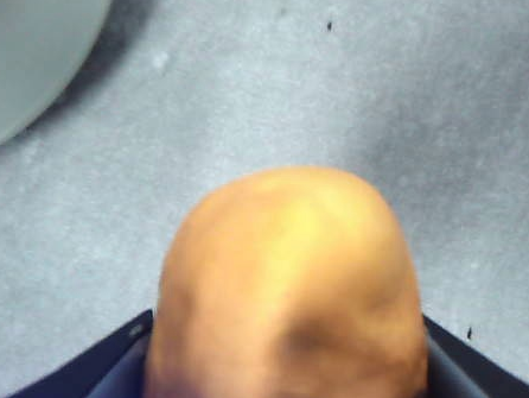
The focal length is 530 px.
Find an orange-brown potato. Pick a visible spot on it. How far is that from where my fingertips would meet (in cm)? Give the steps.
Where the fingertips would meet: at (280, 323), depth ≈ 13.4 cm
Orange-brown potato: at (288, 353), depth ≈ 8.5 cm
Forward = object depth - fingertip depth = 8.5 - 13.4 = -4.9 cm
Right of the fingertips ≈ 0.1 cm
Down from the fingertips ≈ -0.5 cm
Distance = sqrt(forward^2 + right^2 + down^2) = sqrt((-4.9)^2 + 0.1^2 + (-0.5)^2) = 4.9 cm
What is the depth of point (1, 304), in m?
0.279
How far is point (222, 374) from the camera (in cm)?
8.6
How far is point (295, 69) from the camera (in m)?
0.270
